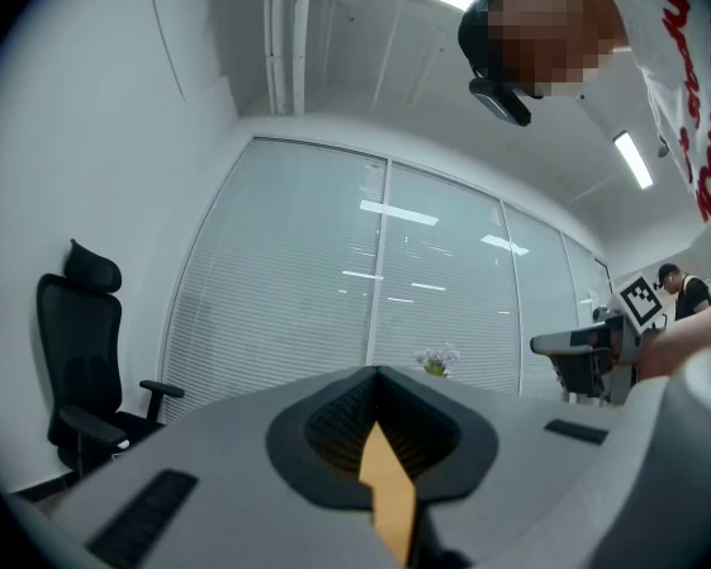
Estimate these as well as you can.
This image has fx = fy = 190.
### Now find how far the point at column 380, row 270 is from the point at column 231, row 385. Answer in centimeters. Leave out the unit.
94.7

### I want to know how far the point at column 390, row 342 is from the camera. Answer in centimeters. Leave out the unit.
93.1

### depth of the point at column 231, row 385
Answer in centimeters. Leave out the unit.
78.4

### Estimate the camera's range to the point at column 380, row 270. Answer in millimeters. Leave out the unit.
1015

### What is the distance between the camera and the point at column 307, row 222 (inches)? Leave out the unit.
40.5

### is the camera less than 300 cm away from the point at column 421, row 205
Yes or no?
yes

